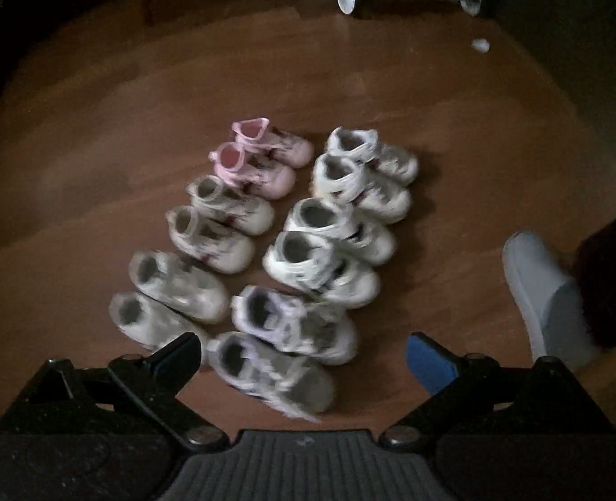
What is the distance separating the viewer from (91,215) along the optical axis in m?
0.54

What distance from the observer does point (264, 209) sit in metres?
0.53

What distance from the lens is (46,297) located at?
1.564ft

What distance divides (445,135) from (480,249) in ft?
0.81

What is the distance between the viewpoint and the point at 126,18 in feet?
2.82

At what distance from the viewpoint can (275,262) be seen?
47.3 cm

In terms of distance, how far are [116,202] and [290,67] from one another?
0.47m

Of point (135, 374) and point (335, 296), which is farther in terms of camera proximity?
point (335, 296)

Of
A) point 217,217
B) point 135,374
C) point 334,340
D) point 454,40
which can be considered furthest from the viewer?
point 454,40

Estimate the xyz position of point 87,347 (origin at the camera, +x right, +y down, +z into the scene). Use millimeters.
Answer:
(-353, 153, 446)

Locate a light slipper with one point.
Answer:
[540,293]

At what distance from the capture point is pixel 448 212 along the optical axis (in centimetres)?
56.0

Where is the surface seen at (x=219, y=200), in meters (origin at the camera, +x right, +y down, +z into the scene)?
(-0.135, -0.076, 0.502)

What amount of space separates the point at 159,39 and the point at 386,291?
90.0 centimetres

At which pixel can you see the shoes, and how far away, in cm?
(232, 248), 49.8 cm

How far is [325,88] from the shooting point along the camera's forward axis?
0.66m

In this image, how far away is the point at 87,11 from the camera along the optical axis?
94.0 cm

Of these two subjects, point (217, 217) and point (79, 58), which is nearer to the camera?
point (217, 217)

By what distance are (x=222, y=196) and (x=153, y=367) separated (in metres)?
0.43
